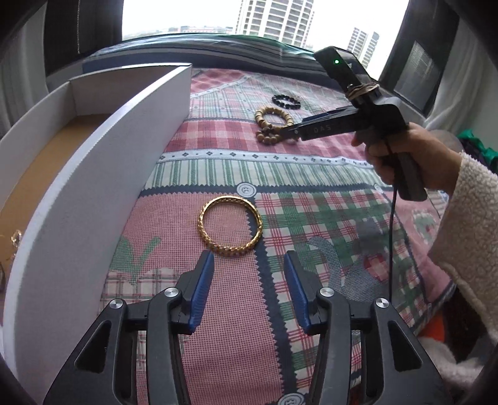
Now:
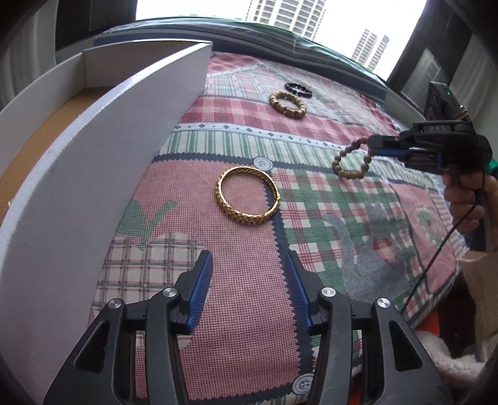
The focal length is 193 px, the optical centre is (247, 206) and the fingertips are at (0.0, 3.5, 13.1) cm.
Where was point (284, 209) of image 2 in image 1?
[268, 237]
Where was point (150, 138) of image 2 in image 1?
[137, 171]
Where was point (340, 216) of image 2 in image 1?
[327, 237]
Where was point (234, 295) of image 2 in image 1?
[217, 325]
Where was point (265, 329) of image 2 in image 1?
[248, 355]
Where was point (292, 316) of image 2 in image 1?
[273, 343]
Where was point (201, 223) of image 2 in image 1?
[185, 257]
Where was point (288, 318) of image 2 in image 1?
[270, 345]
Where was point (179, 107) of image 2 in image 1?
[164, 134]
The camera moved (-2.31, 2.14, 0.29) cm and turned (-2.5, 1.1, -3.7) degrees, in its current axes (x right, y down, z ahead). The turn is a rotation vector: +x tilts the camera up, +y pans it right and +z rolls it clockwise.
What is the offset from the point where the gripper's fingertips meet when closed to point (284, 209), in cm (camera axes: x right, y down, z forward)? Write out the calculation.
Same point in image 1: (268, 237)
Lens distortion: small
Without the rotation = (268, 237) rotated by (2.5, -1.1, 3.7) degrees = (262, 230)
Parallax in x = 262 - 284 = -22 px
Pixels from centre = 262 - 247 = 15 px
Depth = (focal length * move right - pixels from centre * move ahead) / parallax = (193 * (-2.31) - 15 * 0.29) / (-22) = (-445.83 - 4.35) / (-22) = -450.18 / (-22) = 20.5 cm
Right of the camera = (x - centre x) * depth / focal length = (284 - 247) * 20.5 / 193 = 3.9 cm
Down from the camera = (y - centre y) * depth / focal length = (209 - 206) * 20.5 / 193 = 0.3 cm
From the fingertips = (right, down, depth) - fingertips = (3.9, 0.3, 20.5) - (0.0, 3.5, 13.1) = (3.9, -3.2, 7.4) cm
If I closed now, would that point be between the fingertips? no
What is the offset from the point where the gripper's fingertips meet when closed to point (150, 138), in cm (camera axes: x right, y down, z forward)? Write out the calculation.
Same point in image 1: (137, 171)
Lens distortion: too large to triangulate
Estimated depth: about 16.9 cm
Right of the camera: about -9.8 cm
Down from the camera: about -6.8 cm
From the fingertips = (right, down, depth) - fingertips = (-9.8, -6.8, 16.9) - (0.0, 3.5, 13.1) = (-9.8, -10.3, 3.8) cm
If I closed now, would that point be between the fingertips? no
